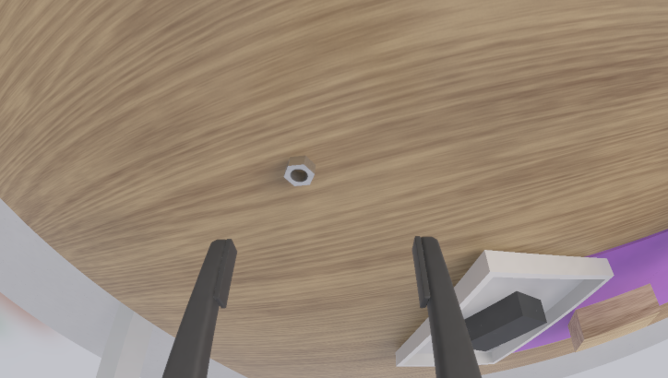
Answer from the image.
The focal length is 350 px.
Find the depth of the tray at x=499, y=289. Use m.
0.236

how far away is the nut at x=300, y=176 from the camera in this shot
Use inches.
6.5

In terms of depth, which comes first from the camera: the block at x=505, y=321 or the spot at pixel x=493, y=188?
spot at pixel x=493, y=188

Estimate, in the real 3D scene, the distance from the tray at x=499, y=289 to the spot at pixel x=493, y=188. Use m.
0.109

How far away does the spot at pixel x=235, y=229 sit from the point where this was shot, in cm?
20.3

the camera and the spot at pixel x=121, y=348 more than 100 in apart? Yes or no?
No.

